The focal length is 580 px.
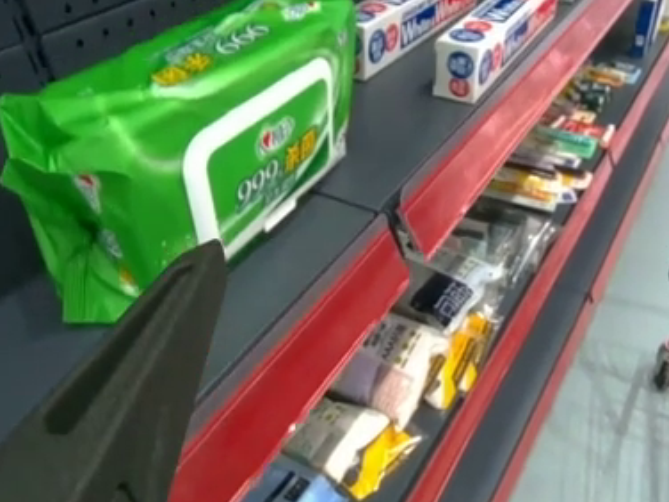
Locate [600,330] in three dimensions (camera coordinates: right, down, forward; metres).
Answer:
(0.668, 0.199, 1.387)

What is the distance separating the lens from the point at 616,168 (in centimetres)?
158.9

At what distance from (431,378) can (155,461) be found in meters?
0.648

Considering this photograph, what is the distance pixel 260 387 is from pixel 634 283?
1.478 meters

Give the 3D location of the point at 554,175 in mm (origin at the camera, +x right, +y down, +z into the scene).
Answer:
(394, -135, 1013)

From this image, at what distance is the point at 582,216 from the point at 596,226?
0.516m

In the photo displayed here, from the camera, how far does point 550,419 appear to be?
1.225m

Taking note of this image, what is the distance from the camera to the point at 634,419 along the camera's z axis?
1209mm

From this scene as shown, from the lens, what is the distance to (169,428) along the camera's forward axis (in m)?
0.100

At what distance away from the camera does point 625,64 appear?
133.8 cm

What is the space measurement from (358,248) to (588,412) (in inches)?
43.96

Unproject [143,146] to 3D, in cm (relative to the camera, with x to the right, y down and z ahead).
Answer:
(-7.5, -4.1, 24.8)

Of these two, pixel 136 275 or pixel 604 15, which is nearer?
pixel 136 275

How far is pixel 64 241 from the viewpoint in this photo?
289mm

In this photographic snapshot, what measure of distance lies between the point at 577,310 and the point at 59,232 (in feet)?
3.960

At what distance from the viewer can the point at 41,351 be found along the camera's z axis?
11.85 inches

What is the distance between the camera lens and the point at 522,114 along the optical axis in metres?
0.473

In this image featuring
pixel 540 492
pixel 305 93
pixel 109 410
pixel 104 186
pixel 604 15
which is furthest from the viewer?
pixel 540 492

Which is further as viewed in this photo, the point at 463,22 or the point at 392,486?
the point at 392,486

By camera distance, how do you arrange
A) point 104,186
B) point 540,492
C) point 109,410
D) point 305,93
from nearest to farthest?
point 109,410 < point 104,186 < point 305,93 < point 540,492

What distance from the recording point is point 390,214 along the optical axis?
352 millimetres

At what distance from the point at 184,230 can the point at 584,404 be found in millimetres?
1205

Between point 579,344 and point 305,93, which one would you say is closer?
point 305,93
